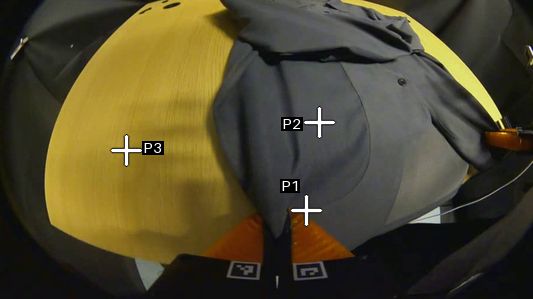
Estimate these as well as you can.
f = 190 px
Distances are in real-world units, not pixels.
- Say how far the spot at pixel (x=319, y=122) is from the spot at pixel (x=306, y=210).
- 9.5 cm
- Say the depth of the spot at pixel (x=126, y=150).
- 16.8 cm
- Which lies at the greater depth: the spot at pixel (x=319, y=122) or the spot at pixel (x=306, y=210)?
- the spot at pixel (x=319, y=122)
